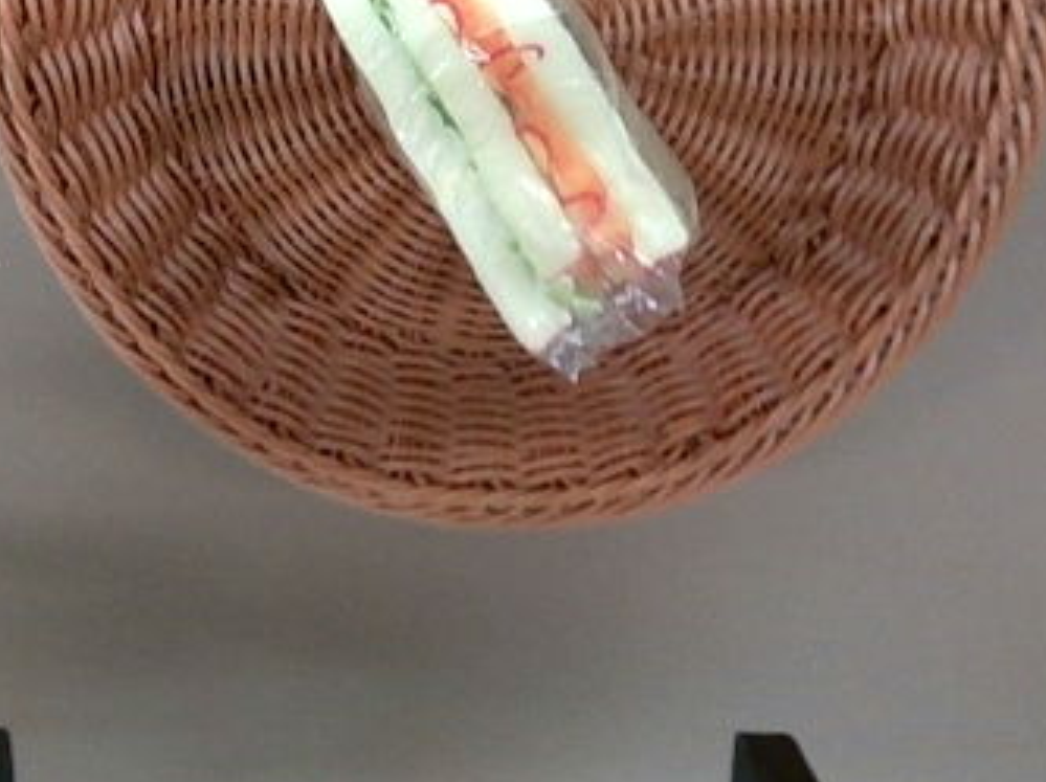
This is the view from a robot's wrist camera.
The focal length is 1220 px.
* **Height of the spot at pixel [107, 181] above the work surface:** 37 mm.
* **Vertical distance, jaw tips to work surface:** 259 mm.
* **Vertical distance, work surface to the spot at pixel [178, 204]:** 20 mm.
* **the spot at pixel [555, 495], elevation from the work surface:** 55 mm.
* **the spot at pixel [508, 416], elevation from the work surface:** 28 mm.
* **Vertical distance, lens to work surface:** 386 mm.
